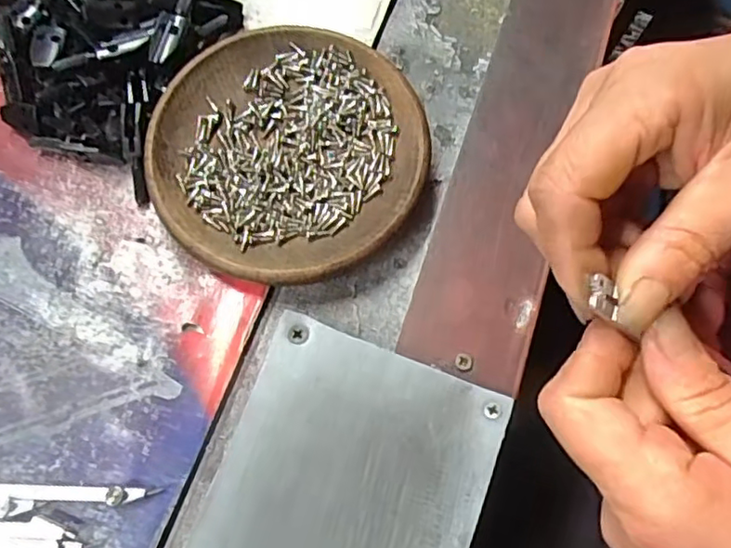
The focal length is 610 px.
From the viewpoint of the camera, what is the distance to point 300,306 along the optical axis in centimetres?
25.3

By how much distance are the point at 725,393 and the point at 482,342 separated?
0.285ft

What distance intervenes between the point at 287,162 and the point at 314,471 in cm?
12.6

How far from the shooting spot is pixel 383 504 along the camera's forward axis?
22.2cm

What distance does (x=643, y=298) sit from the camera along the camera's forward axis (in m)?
0.182

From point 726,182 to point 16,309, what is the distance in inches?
10.24

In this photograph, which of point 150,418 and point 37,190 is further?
point 37,190

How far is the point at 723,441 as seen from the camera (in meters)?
0.178

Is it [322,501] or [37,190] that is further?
[37,190]

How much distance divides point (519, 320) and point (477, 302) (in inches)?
0.71

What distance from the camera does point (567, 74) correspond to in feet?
0.912

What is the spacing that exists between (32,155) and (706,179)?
0.265 metres

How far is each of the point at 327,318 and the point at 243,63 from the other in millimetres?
119

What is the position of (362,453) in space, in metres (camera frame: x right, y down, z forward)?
(-0.001, 0.067, 0.228)

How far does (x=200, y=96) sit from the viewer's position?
267mm

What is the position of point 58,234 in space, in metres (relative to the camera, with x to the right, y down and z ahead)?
(-0.129, -0.017, 0.257)

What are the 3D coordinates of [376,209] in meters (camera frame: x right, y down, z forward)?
(0.005, -0.027, 0.252)

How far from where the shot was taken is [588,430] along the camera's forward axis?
0.589 feet

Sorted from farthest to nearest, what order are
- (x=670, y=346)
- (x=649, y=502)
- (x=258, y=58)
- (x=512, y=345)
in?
(x=258, y=58) > (x=512, y=345) > (x=670, y=346) > (x=649, y=502)

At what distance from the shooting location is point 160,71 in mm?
267

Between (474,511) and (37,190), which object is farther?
(37,190)

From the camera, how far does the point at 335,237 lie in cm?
24.9

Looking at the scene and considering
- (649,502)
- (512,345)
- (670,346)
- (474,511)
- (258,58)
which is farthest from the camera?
(258,58)
